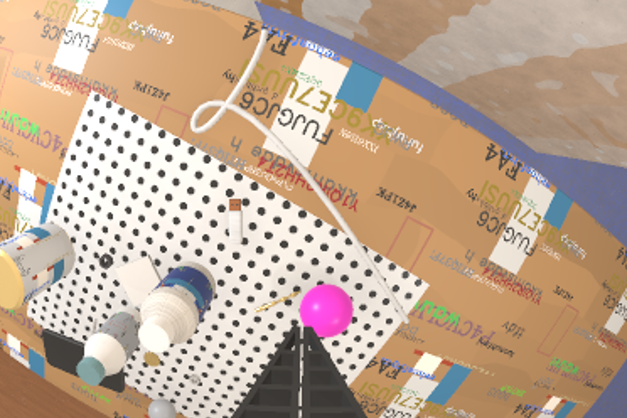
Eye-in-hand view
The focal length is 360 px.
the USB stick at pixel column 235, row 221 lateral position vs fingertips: Left by 7.1 centimeters.
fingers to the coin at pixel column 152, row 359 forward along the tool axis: 22.3 centimeters.
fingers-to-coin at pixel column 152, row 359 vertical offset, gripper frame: Down by 19.3 centimeters.
